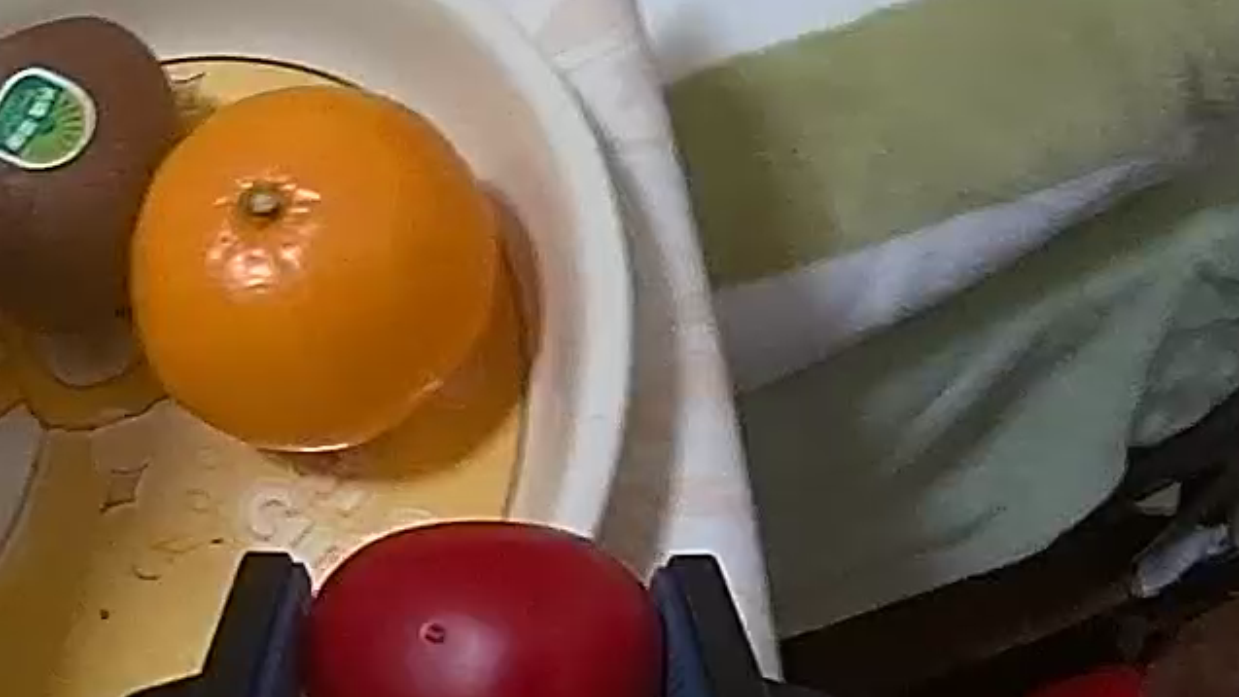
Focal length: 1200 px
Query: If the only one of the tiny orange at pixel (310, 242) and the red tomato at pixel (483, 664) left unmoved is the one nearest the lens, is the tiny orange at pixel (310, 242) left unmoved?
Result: no
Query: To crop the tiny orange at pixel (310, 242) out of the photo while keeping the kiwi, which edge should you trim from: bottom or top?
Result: bottom
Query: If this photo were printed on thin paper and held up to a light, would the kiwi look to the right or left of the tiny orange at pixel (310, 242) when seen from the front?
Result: left
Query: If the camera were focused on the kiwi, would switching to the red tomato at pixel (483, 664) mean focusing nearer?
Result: yes
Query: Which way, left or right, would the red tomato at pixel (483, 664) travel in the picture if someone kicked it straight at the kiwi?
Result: left
